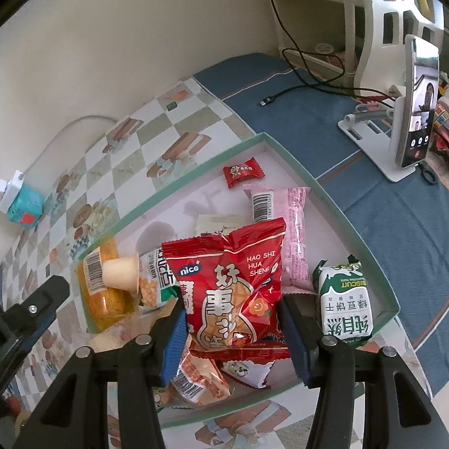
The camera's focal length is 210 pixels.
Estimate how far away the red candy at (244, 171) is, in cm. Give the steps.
Physical size: about 4.2 cm
Endpoints: (225, 178), (260, 166)
Size in pixels = sqrt((260 - 225)^2 + (178 - 166)^2) = 37 px
Depth = focal length * physical size / size in pixels = 210 * 4.2 / 37 = 23.8 cm
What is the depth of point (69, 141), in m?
0.336
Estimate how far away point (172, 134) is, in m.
0.297
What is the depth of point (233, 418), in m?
0.156
